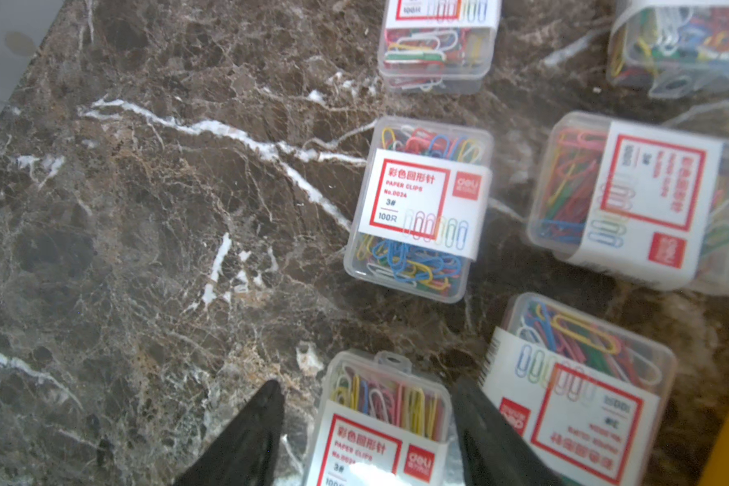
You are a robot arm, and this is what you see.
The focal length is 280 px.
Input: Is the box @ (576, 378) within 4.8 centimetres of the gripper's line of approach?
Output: nope
